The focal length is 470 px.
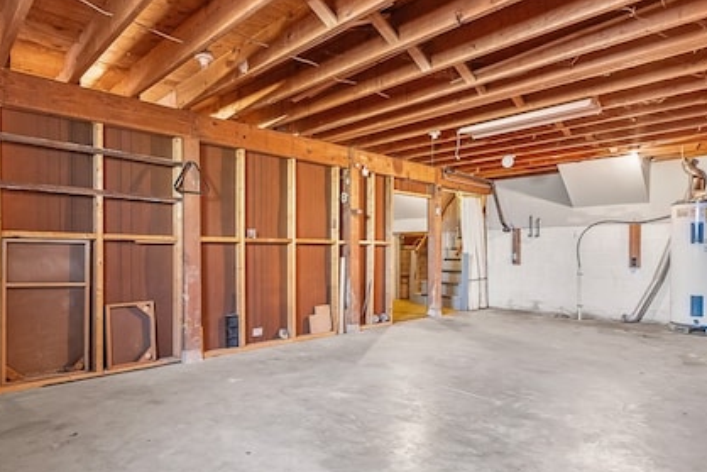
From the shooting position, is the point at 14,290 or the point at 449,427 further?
the point at 14,290

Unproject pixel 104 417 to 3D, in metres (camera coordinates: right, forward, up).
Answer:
(-1.51, 2.81, -1.10)

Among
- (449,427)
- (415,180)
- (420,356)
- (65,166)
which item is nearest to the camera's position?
(449,427)

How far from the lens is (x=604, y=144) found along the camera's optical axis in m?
5.93

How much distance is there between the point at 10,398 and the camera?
3.21m

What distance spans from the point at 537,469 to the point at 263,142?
159 inches

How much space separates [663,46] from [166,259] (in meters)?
4.24

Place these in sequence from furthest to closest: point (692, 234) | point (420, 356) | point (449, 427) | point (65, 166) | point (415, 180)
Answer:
point (415, 180)
point (692, 234)
point (420, 356)
point (65, 166)
point (449, 427)

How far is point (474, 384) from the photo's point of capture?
3.47m

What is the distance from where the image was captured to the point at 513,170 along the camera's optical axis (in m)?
7.66

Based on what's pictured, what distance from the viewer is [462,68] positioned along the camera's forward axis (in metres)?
3.72

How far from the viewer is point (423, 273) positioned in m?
9.79

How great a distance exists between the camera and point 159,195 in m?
4.30

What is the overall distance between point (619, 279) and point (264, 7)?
6.42 meters

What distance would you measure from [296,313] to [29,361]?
2536mm

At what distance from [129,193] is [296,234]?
6.09 ft

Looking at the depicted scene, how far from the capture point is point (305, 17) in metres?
3.16

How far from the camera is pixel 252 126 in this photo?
498 centimetres

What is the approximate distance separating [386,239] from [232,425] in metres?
4.23

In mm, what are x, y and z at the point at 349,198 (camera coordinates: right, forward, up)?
(-46, 5914, 457)

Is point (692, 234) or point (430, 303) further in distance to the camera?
point (430, 303)

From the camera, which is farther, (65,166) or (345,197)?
(345,197)

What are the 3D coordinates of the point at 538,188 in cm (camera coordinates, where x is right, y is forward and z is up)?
(315, 785, 79)
